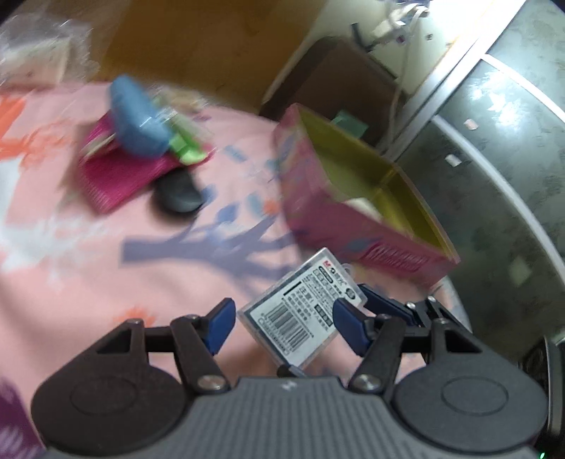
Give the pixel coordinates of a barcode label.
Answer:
(300, 314)

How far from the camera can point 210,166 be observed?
27.5 centimetres

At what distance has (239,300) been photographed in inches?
7.23

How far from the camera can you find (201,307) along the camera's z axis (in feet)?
0.535

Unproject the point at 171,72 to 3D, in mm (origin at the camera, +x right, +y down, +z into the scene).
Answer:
(-207, -292, 356)

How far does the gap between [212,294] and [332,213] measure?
5.45 inches

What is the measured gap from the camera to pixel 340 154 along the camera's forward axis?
0.523 meters

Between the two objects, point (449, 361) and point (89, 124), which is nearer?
point (449, 361)

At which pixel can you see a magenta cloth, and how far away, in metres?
(117, 177), 0.172 metres

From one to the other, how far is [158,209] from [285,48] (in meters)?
0.401

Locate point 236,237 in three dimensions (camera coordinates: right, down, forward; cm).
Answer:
(-4.6, -0.1, 22.2)

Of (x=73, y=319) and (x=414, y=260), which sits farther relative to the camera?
(x=414, y=260)

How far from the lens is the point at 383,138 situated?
0.683m

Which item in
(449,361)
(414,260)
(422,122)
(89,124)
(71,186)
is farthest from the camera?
(422,122)

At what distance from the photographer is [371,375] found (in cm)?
6.1

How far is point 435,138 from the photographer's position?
58.0cm

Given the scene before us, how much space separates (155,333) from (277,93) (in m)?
0.520

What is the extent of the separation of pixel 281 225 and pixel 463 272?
51.3 centimetres

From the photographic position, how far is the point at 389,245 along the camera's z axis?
291 mm
